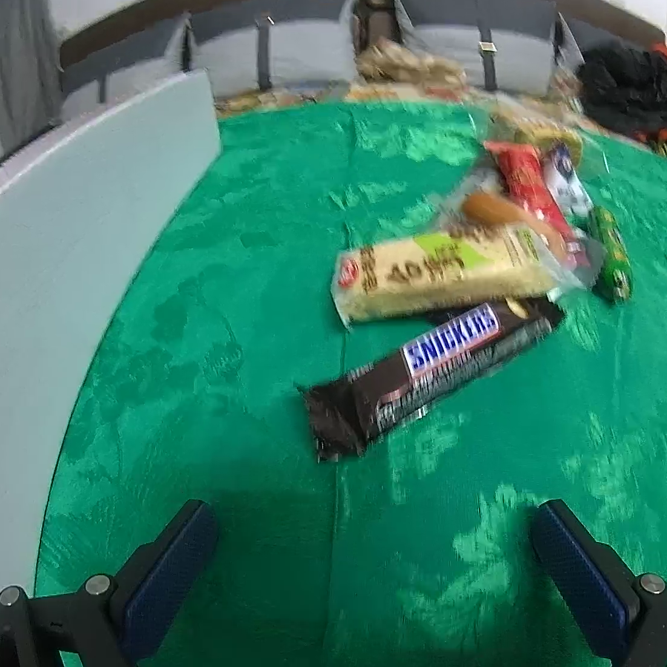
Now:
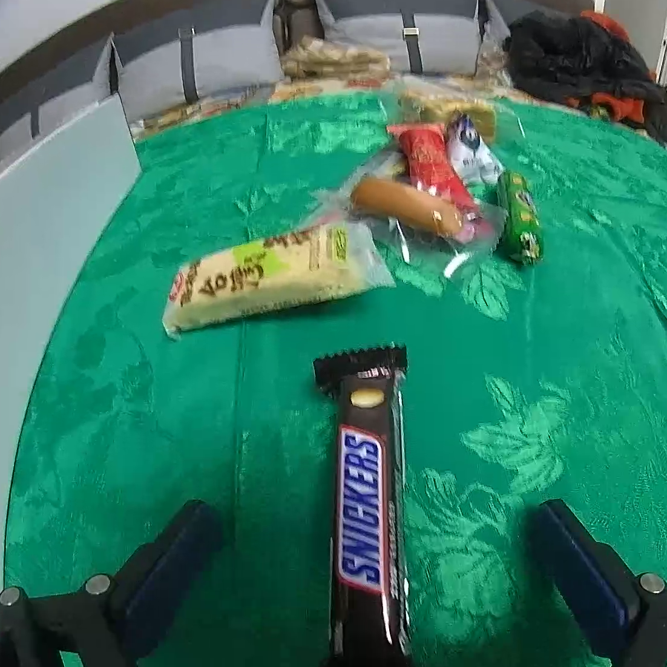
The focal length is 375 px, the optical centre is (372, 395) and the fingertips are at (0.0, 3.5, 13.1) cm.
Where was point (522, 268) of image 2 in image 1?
[612, 306]
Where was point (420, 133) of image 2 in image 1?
[519, 154]
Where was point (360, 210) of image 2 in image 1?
[469, 224]
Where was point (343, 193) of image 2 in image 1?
[452, 204]
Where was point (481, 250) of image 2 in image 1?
[580, 283]
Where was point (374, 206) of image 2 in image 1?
[487, 221]
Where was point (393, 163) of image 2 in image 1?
[495, 181]
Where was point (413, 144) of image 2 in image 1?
[513, 165]
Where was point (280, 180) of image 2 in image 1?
[374, 180]
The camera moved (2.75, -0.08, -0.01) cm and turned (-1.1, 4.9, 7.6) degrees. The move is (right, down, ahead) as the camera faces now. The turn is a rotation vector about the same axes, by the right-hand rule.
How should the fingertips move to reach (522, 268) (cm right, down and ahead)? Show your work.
Match in image 1: (612, 306)
Lens distortion: too large to triangulate
Estimated depth ≈ 17.5 cm
Right of the camera ≈ 7.8 cm
Down from the camera ≈ -6.6 cm
From the fingertips = (right, down, depth) - fingertips = (7.8, -6.6, 17.5) - (0.0, 3.5, 13.1) = (7.8, -10.1, 4.4) cm
Between the fingers? no
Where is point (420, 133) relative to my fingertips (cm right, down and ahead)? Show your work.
Match in image 1: (519, 154)
Lens distortion: too large to triangulate
Estimated depth ≈ 20.5 cm
Right of the camera ≈ 3.2 cm
Down from the camera ≈ -17.6 cm
From the fingertips = (right, down, depth) - fingertips = (3.2, -17.6, 20.5) - (0.0, 3.5, 13.1) = (3.2, -21.1, 7.4) cm
Between the fingers? no
